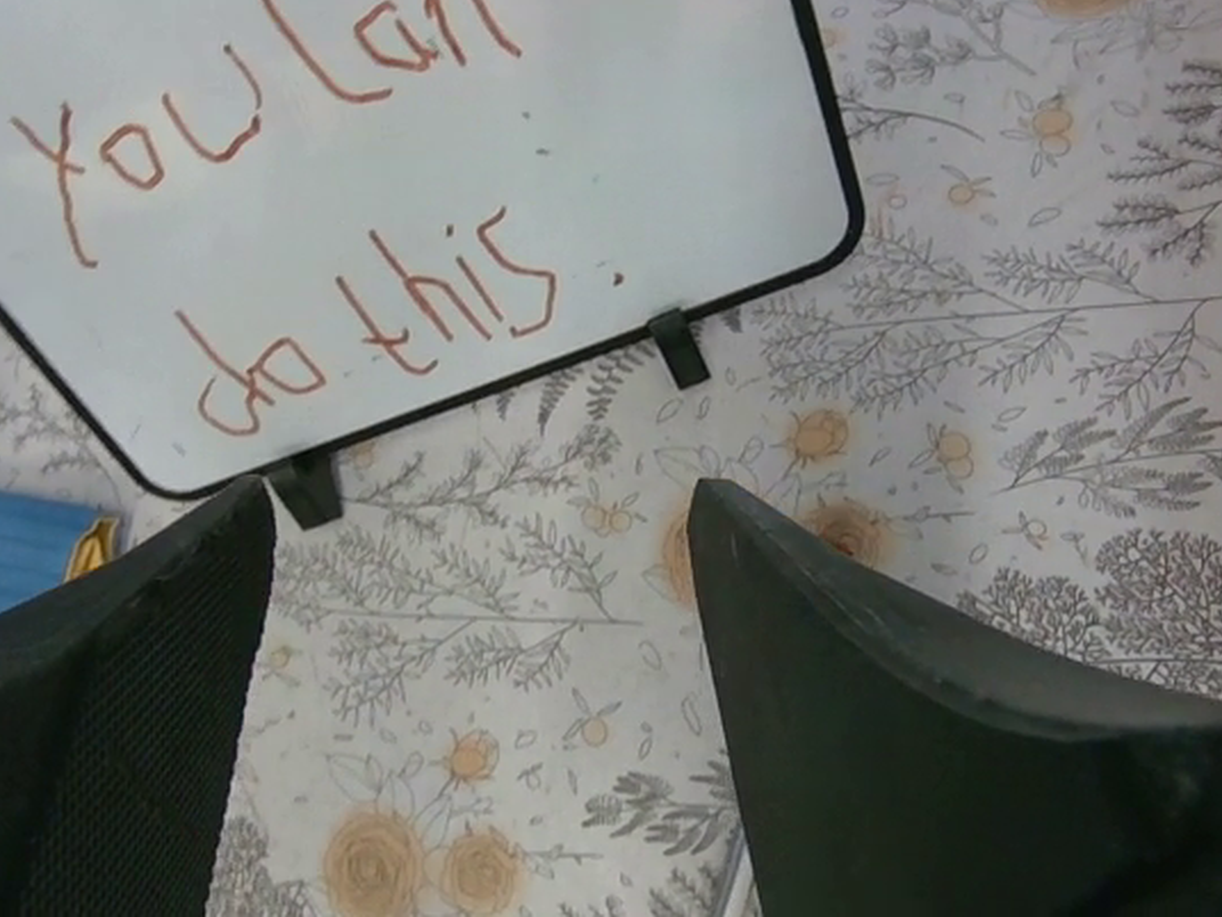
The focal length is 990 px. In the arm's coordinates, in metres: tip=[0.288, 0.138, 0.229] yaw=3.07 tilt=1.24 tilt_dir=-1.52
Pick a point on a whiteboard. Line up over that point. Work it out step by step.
Whiteboard: pixel (343, 112)
Going straight down, the gripper lands at: (702, 637)
Offset right in the picture ≈ -0.083 m
Offset up in the picture ≈ 0.153 m
Picture right, in the arm's axes = (cos(yaw), sin(yaw)) = (cos(3.07), sin(3.07)) = (-0.997, 0.072)
Picture up, in the arm's axes = (-sin(yaw), cos(yaw)) = (-0.072, -0.997)
Move = offset right · picture right + offset up · picture up = -0.083 · (-0.997, 0.072) + 0.153 · (-0.072, -0.997) = (0.072, -0.159) m
New position = tip + move = (0.288, 0.138) + (0.072, -0.159) = (0.360, -0.021) m
Distance to move = √(0.072² + (-0.159)²) = 0.175 m
Lined up already (within 0.02 m)? 0.175 ≥ 0.02, so no
